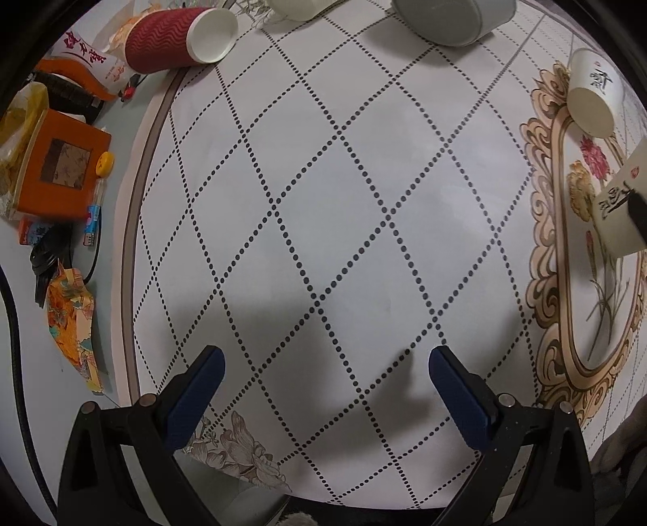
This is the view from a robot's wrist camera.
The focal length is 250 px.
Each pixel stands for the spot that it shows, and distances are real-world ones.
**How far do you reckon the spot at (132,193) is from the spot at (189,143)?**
roughly 11.3 centimeters

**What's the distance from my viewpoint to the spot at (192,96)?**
roughly 23.6 centimeters

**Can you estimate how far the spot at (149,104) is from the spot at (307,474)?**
roughly 55.8 centimeters

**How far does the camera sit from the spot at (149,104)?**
roughly 24.9 centimeters

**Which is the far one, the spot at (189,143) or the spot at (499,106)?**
the spot at (189,143)

